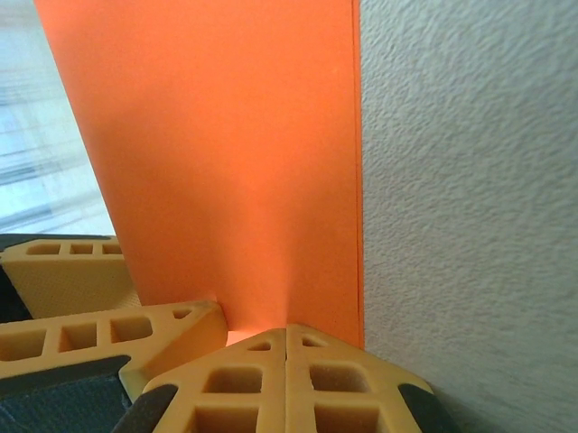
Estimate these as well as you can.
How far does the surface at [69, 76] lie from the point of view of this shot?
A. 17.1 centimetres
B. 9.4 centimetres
B.
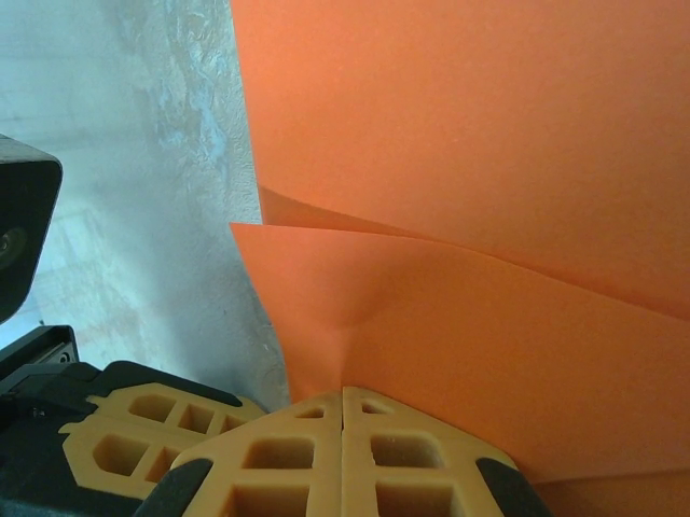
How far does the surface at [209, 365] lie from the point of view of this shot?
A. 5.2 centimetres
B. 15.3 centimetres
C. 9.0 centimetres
B.
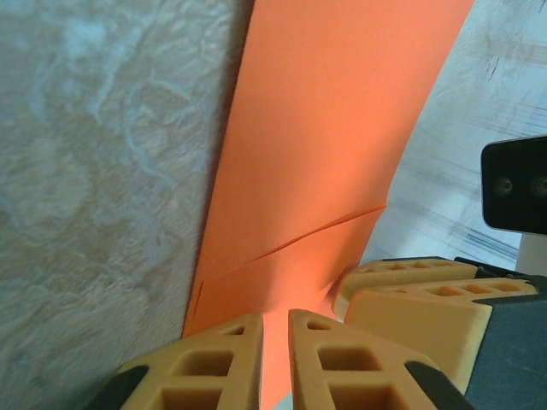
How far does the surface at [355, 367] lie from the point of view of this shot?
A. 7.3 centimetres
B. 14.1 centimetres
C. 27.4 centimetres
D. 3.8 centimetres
A.
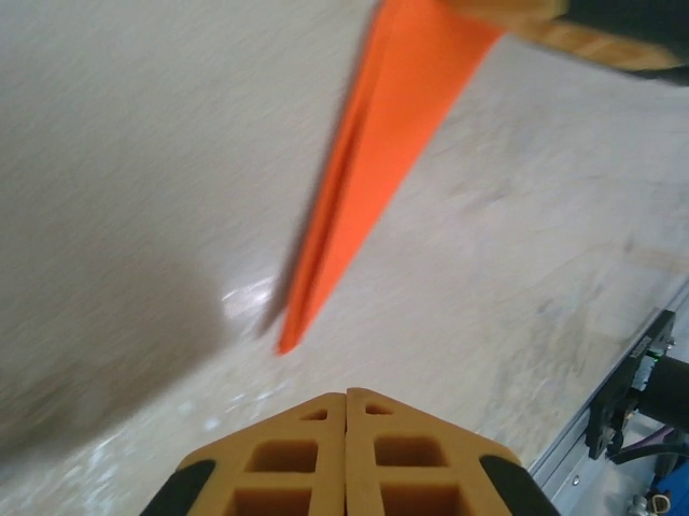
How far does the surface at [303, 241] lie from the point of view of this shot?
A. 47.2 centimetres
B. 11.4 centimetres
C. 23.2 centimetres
B.
